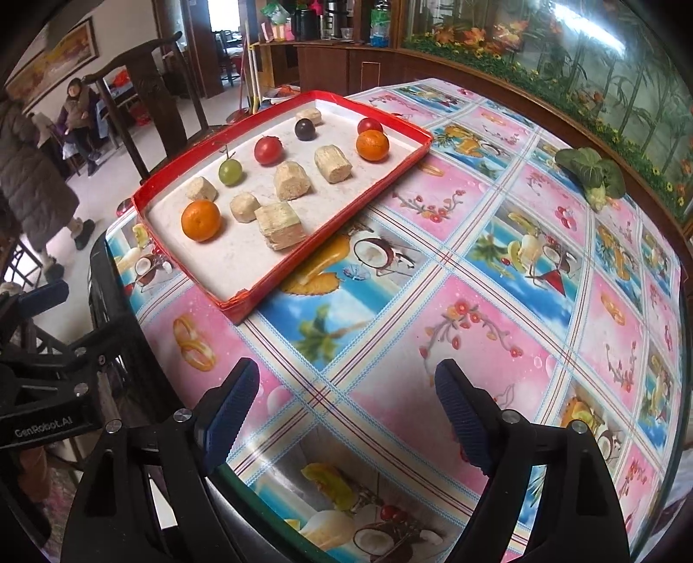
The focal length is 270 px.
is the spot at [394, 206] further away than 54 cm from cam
no
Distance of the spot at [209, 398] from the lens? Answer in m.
About 0.08 m from the camera.
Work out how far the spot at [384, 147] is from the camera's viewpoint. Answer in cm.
About 25 cm from the camera.
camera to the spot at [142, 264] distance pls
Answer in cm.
The depth is 20 cm.
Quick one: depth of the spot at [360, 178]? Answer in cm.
The camera is 25 cm from the spot at [360, 178].
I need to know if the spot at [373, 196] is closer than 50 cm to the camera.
yes
